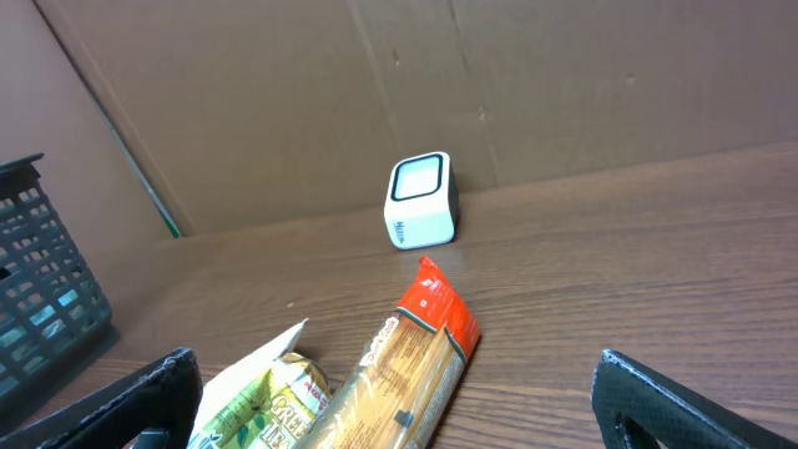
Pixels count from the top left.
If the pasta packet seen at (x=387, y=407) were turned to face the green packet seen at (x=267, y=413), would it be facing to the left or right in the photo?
left

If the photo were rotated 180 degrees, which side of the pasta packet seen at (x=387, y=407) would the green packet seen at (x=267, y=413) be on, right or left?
right

